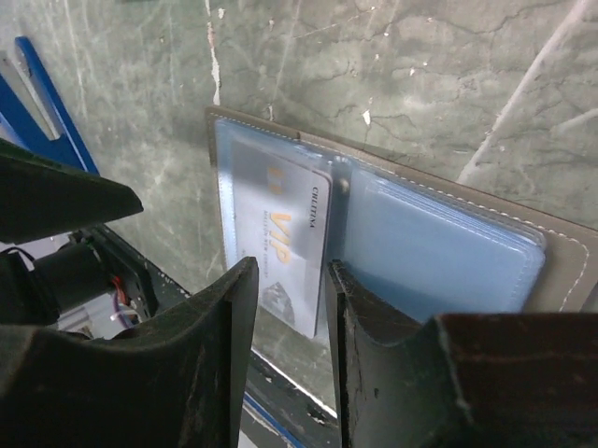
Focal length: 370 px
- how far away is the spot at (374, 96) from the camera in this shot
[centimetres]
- 11.8 centimetres
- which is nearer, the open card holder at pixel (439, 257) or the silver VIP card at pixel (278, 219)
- the open card holder
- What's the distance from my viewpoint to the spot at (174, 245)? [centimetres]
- 27.8 centimetres
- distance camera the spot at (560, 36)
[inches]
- 3.2 inches
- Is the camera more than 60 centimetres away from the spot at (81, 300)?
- nope
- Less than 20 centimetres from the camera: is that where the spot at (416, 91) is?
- yep
